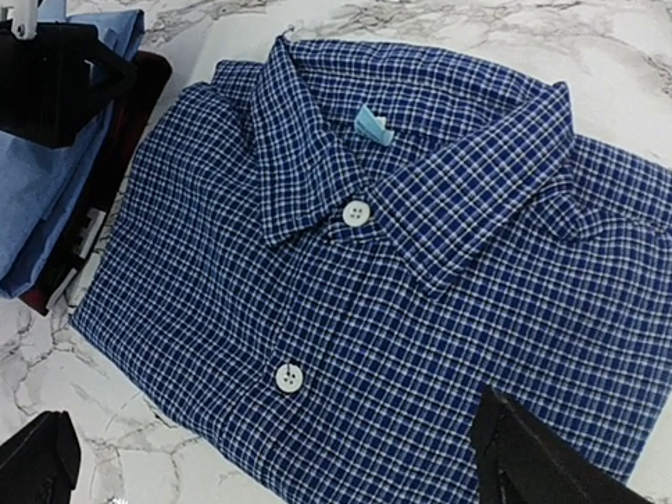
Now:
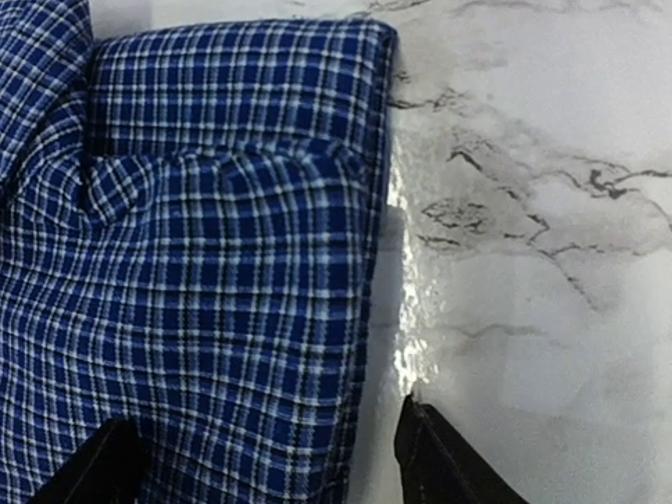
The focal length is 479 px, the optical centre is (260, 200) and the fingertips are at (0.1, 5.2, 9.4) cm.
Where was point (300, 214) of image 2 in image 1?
out of view
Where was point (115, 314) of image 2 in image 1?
[593, 288]
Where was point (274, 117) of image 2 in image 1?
[665, 217]
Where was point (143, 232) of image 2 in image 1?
[608, 251]
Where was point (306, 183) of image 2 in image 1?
out of view
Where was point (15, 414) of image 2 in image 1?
[500, 336]
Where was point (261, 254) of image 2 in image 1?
[667, 278]
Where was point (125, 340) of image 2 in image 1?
[597, 303]
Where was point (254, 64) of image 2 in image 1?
[658, 187]
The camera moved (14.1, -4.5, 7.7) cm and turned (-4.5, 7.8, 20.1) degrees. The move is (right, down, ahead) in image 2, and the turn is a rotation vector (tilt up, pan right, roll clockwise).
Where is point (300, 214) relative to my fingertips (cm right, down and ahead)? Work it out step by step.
Same point in image 1: out of view, so can't triangulate
Depth ~ 8.0 cm
Right of the camera = (x - centre x) * depth / focal length = (300 - 260) * 8.0 / 479 = 0.7 cm
Down from the camera = (y - centre y) * depth / focal length = (214 - 200) * 8.0 / 479 = 0.2 cm
From the fingertips = (right, down, depth) - fingertips = (0.7, 0.2, 8.0) - (0.1, 5.2, 9.4) = (0.6, -5.0, -1.4) cm
Between the fingers? no
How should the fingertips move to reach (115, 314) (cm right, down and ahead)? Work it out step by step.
Same point in image 1: (593, 288)
Lens distortion: too large to triangulate
Depth ~ 9.5 cm
Right of the camera ~ -3.0 cm
Down from the camera ~ 2.4 cm
From the fingertips = (right, down, depth) - fingertips = (-3.0, 2.4, 9.5) - (0.1, 5.2, 9.4) = (-3.1, -2.8, 0.1) cm
Between the fingers? no
